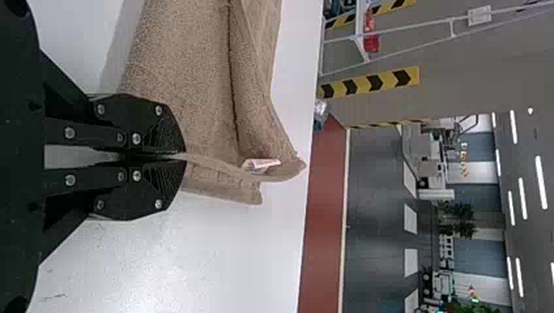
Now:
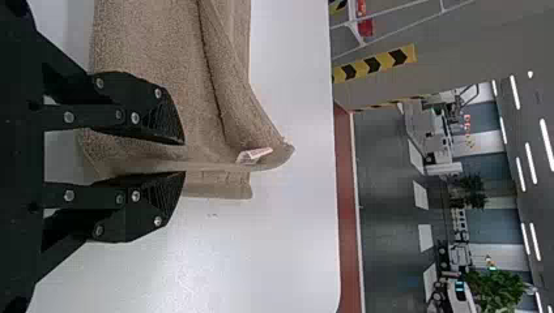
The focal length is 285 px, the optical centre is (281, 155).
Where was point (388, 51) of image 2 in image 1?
[392, 70]
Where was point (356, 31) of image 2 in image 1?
[361, 46]
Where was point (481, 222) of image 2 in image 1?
[468, 251]
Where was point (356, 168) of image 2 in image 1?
[347, 186]
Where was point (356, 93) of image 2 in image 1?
[355, 109]
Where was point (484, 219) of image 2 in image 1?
[470, 249]
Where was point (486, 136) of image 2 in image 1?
[481, 166]
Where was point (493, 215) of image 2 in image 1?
[480, 246]
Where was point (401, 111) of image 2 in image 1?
[400, 132]
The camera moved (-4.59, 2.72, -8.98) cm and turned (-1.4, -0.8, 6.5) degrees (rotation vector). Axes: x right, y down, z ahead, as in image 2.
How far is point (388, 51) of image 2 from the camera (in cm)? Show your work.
In image 1: (392, 70)
Lens distortion: small
Corrected for the turn = (392, 70) rotated by (1.4, 0.8, -6.5) degrees = (387, 49)
Parallax in y = 49 - 51 = -2 px, too small to triangulate
Estimated depth ≈ 207.8 cm
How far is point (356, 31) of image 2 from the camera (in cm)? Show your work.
In image 1: (361, 46)
Lens distortion: small
Corrected for the turn = (361, 46) rotated by (1.4, 0.8, -6.5) degrees = (353, 29)
Parallax in x = 353 - 356 = -3 px, too small to triangulate
Estimated depth ≈ 198.6 cm
